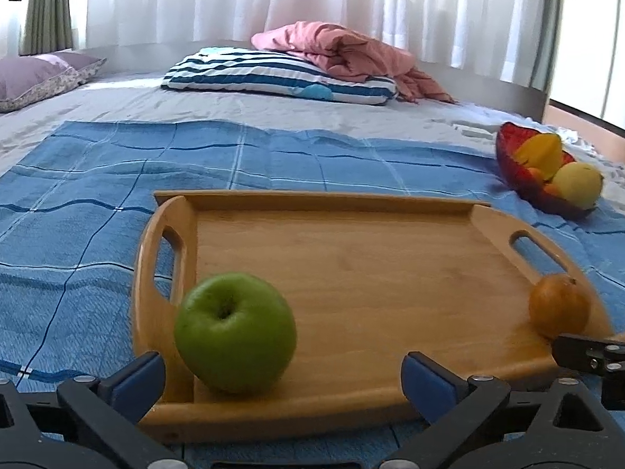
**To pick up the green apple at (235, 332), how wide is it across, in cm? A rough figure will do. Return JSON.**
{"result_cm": 6}

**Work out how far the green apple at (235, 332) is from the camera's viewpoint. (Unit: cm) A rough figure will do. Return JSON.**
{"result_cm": 18}

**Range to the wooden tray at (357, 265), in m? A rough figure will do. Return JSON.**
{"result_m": 0.32}

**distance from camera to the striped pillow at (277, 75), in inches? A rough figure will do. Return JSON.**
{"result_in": 41}

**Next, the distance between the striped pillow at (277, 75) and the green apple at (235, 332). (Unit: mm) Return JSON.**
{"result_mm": 1034}

